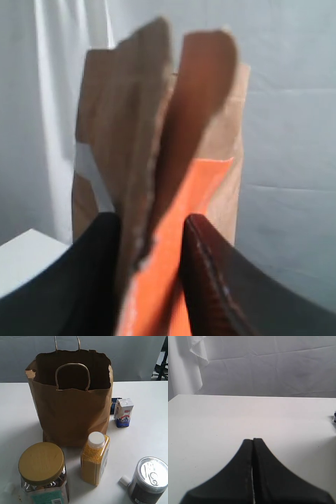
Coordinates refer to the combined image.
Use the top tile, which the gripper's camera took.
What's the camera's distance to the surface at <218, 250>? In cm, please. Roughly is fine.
I'd say 9 cm.
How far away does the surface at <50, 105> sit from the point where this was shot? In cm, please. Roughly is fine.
Approximately 114 cm.
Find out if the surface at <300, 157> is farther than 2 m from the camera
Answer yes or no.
No
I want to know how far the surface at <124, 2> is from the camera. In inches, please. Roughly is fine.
The camera is 39 in from the surface at <124, 2>.
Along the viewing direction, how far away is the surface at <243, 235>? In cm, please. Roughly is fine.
Roughly 111 cm from the viewpoint.
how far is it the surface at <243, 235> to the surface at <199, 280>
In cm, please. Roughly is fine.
About 105 cm apart.
